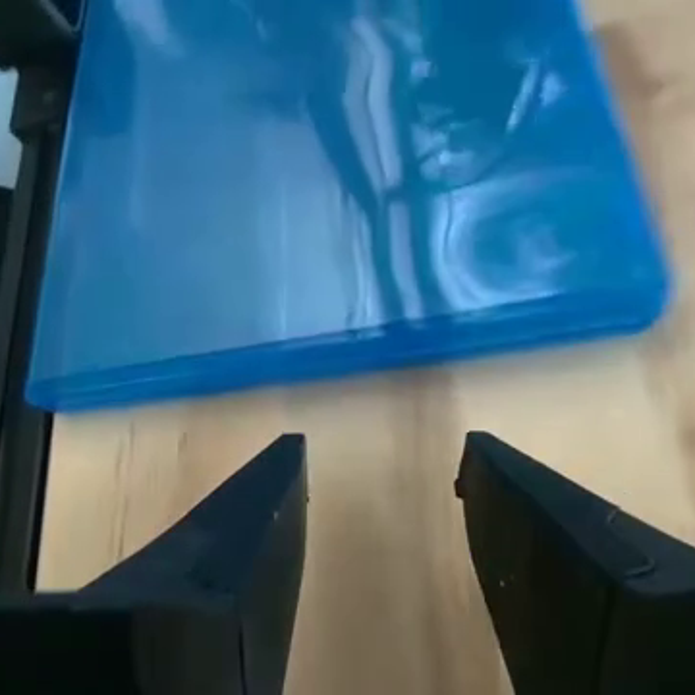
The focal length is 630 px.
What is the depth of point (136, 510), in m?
0.141
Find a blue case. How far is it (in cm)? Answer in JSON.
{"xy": [350, 205], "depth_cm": 16.7}
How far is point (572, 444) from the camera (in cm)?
12.1
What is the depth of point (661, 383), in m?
0.121
